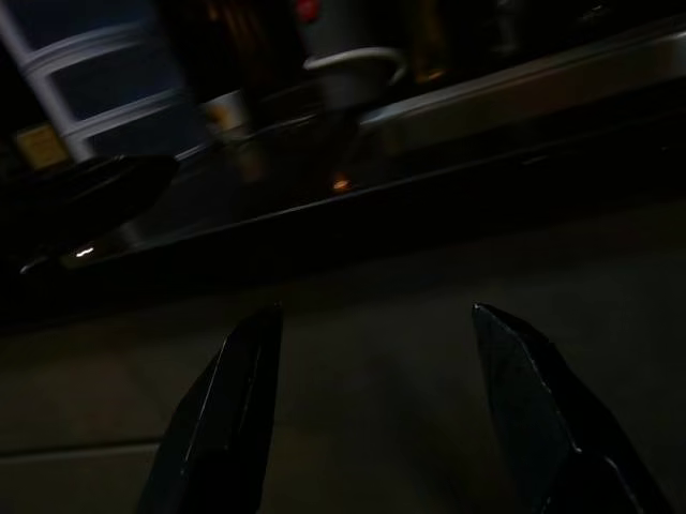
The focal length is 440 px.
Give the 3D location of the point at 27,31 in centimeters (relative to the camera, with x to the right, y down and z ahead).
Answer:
(-45.4, -31.1, 63.5)

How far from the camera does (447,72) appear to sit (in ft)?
2.277

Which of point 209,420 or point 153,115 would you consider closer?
point 209,420

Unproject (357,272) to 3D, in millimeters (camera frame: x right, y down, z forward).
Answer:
(12, 19, 341)

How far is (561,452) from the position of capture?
69 mm

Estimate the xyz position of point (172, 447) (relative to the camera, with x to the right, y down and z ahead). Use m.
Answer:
(-0.027, 0.031, 0.068)

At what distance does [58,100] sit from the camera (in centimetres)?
67.7

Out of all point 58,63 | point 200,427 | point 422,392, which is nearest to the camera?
point 200,427

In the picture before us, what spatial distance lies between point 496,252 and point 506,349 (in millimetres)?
234

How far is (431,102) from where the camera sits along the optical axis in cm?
66.8

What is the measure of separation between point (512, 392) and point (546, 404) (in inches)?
0.49

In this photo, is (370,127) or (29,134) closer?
(370,127)

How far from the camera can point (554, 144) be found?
25.2 centimetres

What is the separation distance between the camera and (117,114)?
2.239 feet

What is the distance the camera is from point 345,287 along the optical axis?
35.2cm

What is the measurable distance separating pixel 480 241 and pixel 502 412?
23.3cm

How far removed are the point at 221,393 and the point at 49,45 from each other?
0.767 m

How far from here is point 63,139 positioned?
2.322ft

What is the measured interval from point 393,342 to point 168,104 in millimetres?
566

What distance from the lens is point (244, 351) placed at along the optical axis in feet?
0.275

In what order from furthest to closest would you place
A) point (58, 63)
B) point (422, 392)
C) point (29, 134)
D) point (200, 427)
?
point (29, 134), point (58, 63), point (422, 392), point (200, 427)

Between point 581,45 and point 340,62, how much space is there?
1.148 ft

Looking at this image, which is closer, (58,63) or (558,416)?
(558,416)
